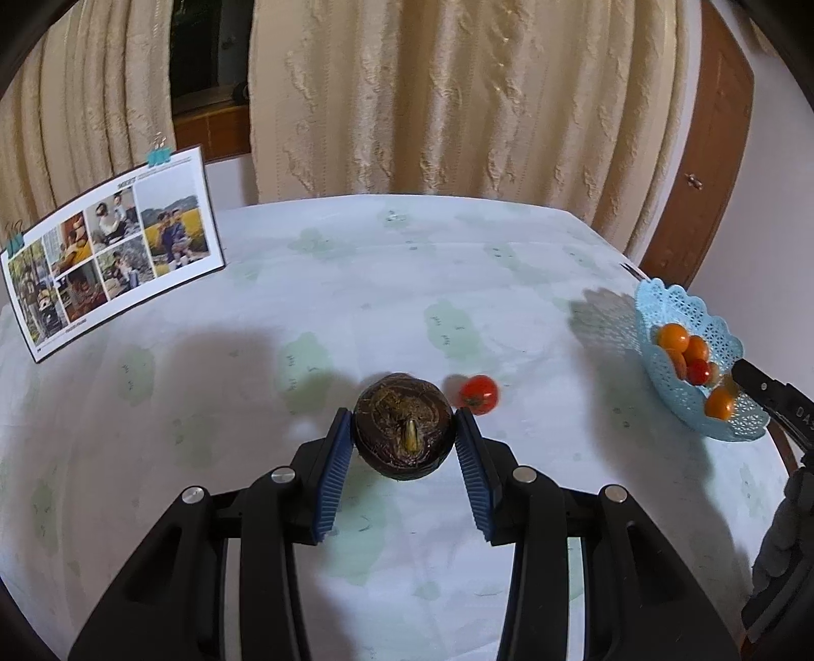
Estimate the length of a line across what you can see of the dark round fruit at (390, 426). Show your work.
Real size ≈ 3.6 cm
Edges: (354, 426), (454, 426)
Apparent size = 454 - 354 = 100 px
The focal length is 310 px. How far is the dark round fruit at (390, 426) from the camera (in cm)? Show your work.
Depth = focal length * real size / apparent size = 310 * 3.6 / 100 = 11.2 cm
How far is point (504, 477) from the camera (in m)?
0.077
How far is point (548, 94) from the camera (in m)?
0.533
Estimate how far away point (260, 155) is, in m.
0.453
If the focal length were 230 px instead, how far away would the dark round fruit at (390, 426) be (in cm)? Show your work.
Depth = focal length * real size / apparent size = 230 * 3.6 / 100 = 8.3 cm
